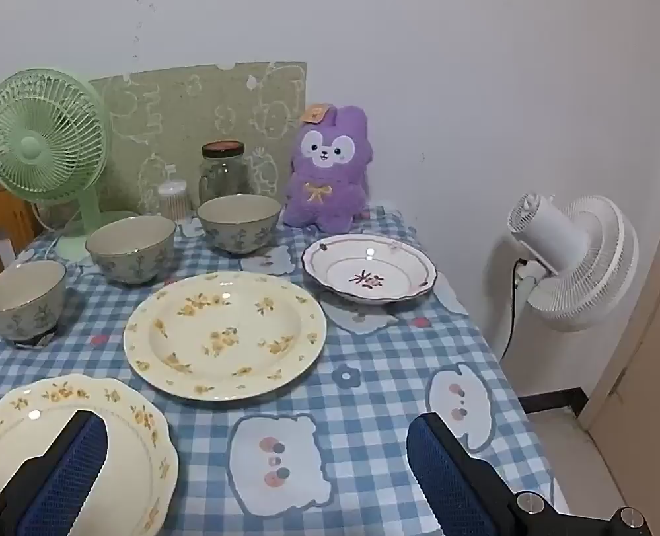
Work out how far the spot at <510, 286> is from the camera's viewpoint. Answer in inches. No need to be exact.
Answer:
Around 38 in
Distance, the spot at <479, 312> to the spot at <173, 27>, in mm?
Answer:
Around 921 mm
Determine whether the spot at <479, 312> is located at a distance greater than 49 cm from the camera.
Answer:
Yep
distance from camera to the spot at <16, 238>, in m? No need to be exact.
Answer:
Around 0.66 m
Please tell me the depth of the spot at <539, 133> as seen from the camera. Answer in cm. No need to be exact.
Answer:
Around 78 cm
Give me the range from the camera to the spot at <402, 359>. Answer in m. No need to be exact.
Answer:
Around 0.41 m
